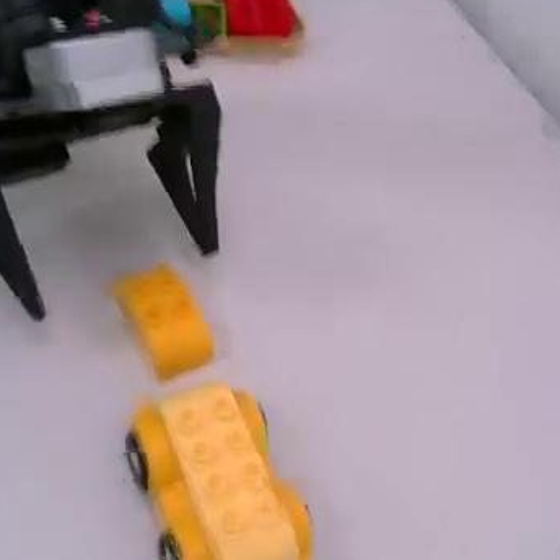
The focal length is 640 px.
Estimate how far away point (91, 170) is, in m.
0.407
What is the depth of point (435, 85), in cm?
55.8
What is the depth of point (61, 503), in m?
0.278
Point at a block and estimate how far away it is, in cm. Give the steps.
Position in the image: (166, 321)
Edge pixels: (142, 271), (191, 370)
Apparent size = sqrt((191 - 142)**2 + (370 - 271)**2) = 110 px
Physical size ~ 5.9 cm
Depth = focal length * physical size / apparent size = 640 * 5.9 / 110 = 34.3 cm
